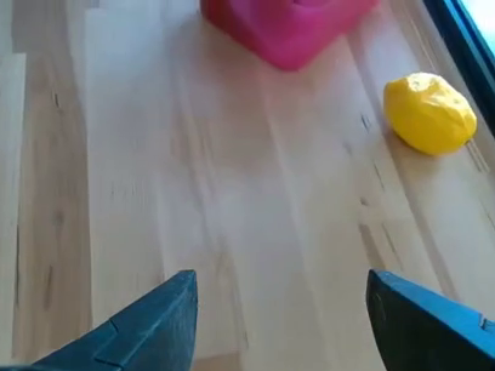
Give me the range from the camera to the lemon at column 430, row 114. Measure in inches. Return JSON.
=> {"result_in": 10.7}
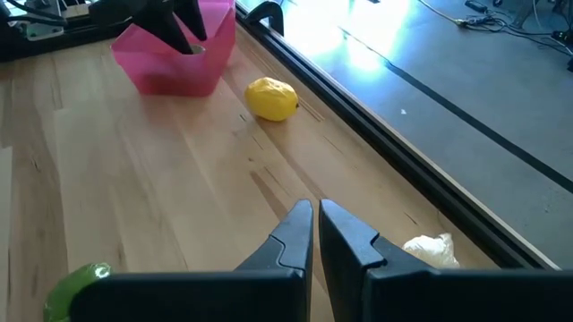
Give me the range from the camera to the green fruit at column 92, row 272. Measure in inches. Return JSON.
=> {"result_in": 8.1}
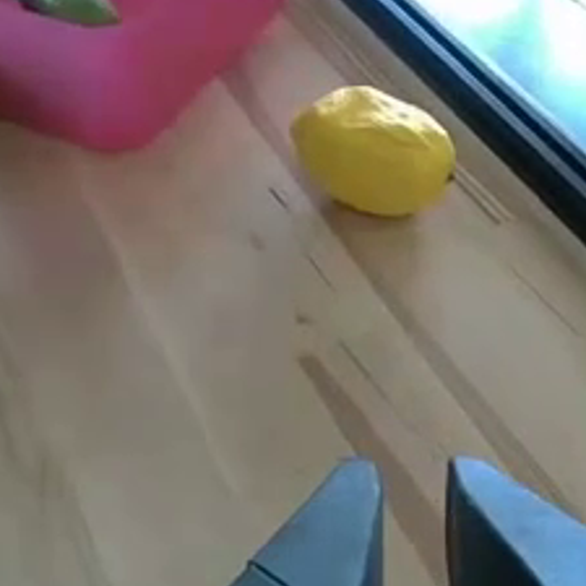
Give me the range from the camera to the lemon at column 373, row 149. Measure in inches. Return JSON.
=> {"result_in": 13.4}
